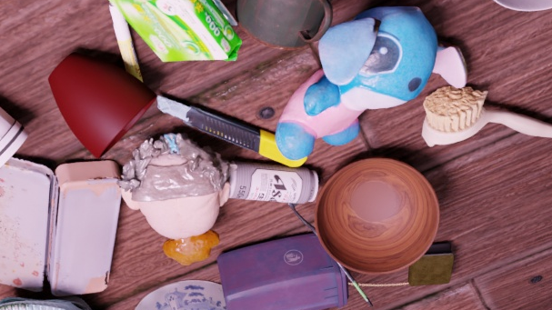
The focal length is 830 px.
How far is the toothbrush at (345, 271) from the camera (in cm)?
102.5
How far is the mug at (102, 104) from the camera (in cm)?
83.8
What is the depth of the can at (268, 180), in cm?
98.1
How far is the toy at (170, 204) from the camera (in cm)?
94.4
